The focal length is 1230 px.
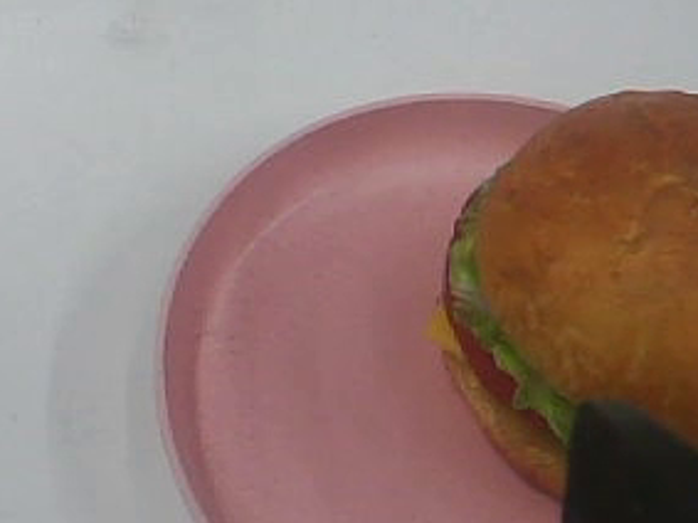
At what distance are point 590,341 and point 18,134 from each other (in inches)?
9.61

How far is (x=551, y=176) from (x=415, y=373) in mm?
99

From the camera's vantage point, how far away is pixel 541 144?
1.108ft

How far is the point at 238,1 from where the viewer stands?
509mm

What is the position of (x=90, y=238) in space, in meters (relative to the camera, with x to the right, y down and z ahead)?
(-0.092, -0.008, 0.432)

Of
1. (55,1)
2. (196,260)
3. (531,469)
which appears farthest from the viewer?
(55,1)

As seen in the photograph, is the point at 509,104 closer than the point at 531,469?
No

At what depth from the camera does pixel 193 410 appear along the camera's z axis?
381 millimetres

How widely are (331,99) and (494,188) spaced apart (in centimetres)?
14.7

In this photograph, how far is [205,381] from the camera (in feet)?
1.279

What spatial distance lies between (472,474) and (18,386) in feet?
0.478

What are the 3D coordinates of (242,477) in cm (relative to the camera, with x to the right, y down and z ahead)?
(-3.2, 6.4, 37.3)

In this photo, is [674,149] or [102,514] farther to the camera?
[102,514]

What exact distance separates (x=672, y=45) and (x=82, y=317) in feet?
0.854

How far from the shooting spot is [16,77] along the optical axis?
1.565 feet

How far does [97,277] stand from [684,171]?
204 millimetres

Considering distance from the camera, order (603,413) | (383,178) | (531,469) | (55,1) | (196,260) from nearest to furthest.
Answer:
(603,413)
(531,469)
(196,260)
(383,178)
(55,1)

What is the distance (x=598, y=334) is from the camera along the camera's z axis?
0.313 m

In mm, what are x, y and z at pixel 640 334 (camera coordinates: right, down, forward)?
(69, 17, 309)

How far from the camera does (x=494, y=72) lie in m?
0.493

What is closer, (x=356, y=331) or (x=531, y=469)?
(x=531, y=469)

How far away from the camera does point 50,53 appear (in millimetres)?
486

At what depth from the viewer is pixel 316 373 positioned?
0.396m
